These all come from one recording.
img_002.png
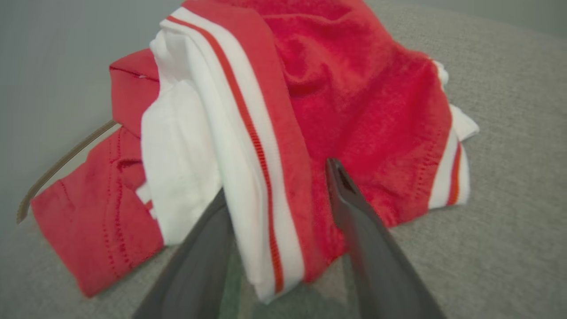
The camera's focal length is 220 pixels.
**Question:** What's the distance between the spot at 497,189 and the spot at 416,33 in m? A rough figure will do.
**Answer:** Roughly 0.15 meters

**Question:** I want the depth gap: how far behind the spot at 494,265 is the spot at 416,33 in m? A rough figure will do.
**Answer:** Roughly 0.11 meters

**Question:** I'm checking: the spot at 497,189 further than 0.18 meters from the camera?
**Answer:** No

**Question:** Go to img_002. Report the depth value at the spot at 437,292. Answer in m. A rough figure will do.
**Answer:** Roughly 0.08 meters

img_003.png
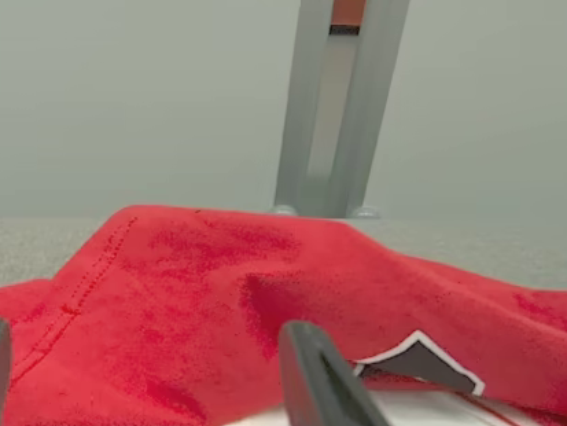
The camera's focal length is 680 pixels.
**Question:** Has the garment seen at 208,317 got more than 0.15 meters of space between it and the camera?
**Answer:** Yes

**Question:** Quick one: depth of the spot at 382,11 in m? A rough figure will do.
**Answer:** Roughly 0.68 meters

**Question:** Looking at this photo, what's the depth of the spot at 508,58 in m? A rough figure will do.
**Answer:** Roughly 0.73 meters

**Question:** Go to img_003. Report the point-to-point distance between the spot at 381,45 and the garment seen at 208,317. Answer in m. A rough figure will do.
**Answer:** Roughly 0.51 meters

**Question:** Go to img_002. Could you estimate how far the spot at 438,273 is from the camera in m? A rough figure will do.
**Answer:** Roughly 0.08 meters

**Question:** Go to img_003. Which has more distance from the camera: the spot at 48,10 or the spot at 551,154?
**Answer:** The spot at 551,154

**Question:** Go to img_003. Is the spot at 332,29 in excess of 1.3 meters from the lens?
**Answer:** No

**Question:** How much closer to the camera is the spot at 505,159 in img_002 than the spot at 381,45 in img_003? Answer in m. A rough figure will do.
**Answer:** 0.59 meters

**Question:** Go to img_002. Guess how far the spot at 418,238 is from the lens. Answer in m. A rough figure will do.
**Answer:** Roughly 0.09 meters

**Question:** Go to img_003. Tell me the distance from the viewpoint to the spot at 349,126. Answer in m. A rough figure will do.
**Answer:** Roughly 0.72 meters

